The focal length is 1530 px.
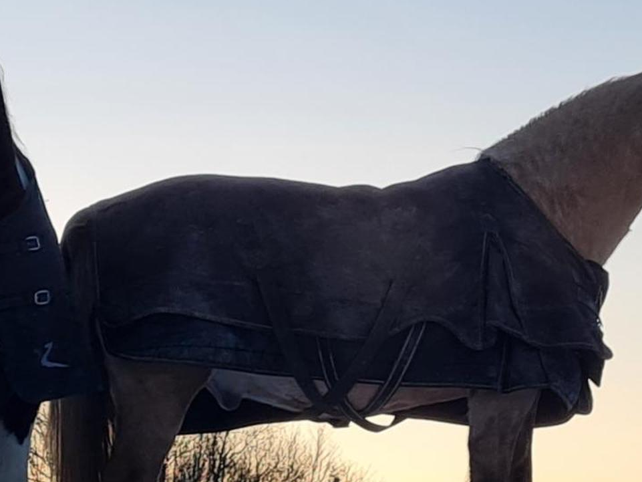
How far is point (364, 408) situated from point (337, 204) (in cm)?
100

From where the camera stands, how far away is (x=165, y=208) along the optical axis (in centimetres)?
717

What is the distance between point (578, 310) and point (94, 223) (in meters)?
2.38

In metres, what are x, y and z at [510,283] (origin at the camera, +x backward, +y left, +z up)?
(-7.39, -0.90, -0.20)

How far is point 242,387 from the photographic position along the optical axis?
738 cm

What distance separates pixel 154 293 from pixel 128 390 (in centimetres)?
46

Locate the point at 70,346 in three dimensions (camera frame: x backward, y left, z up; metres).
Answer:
(-6.32, 1.05, -0.44)

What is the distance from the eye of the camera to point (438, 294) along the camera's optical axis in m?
7.30

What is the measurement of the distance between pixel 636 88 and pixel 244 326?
2.46 m

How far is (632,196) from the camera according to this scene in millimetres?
7900

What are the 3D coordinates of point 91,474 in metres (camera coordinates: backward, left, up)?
(-7.00, 1.06, -1.08)

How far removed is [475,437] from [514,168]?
1390mm

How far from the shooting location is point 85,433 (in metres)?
7.05

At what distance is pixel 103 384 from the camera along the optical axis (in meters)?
6.70

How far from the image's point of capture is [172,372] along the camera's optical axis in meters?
6.93

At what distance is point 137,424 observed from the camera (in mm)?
6902

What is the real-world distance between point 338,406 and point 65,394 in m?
1.55

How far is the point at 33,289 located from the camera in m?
6.32
